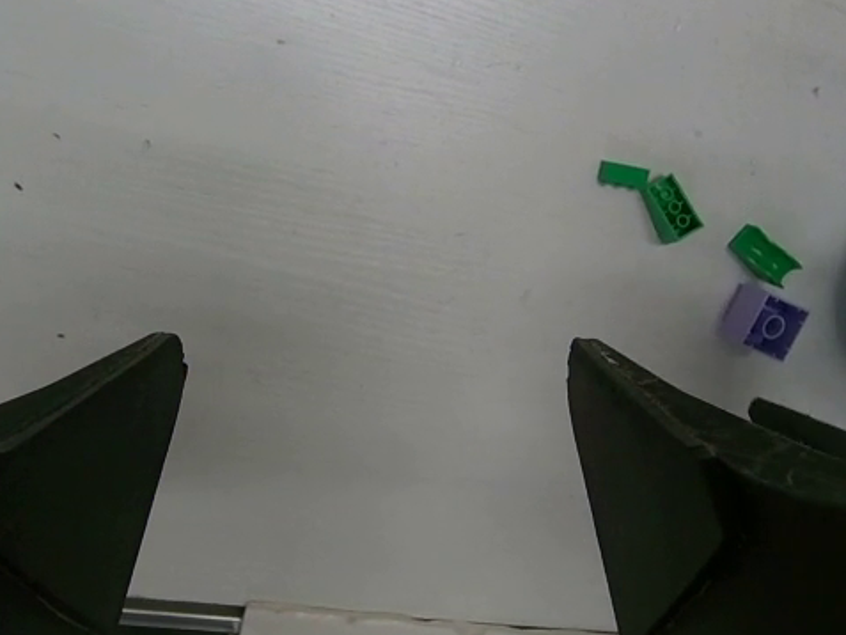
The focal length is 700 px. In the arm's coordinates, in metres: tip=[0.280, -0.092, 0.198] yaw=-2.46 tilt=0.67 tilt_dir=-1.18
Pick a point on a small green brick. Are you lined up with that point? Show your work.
Small green brick: pixel (616, 174)
Spot straight below the gripper: (297, 214)
Error right in the image ≈ 0.159 m
Error up in the image ≈ 0.017 m
Image right, in the arm's axes = (cos(yaw), sin(yaw)) = (cos(-2.46), sin(-2.46)) = (-0.777, -0.630)
Image up, in the arm's axes = (-sin(yaw), cos(yaw)) = (0.630, -0.777)
Move = error right × image right + error up × image up = 0.159 × (-0.777, -0.630) + 0.017 × (0.630, -0.777) = (-0.113, -0.113) m
New position = tip + move = (0.280, -0.092) + (-0.113, -0.113) = (0.167, -0.205) m
Distance to move = √((-0.113)² + (-0.113)²) = 0.160 m
Lined up (within 0.02 m)? 0.160 ≥ 0.02, so no
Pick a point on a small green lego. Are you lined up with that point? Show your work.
Small green lego: pixel (770, 263)
Spot straight below the gripper: (297, 214)
Error right in the image ≈ 0.252 m
Error up in the image ≈ -0.033 m
Image right, in the arm's axes = (cos(yaw), sin(yaw)) = (cos(-2.46), sin(-2.46)) = (-0.777, -0.630)
Image up, in the arm's axes = (-sin(yaw), cos(yaw)) = (0.630, -0.777)
Move = error right × image right + error up × image up = 0.252 × (-0.777, -0.630) + (-0.033) × (0.630, -0.777) = (-0.217, -0.133) m
New position = tip + move = (0.280, -0.092) + (-0.217, -0.133) = (0.063, -0.225) m
Distance to move = √((-0.217)² + (-0.133)²) = 0.255 m
Lined up (within 0.02 m)? 0.255 ≥ 0.02, so no
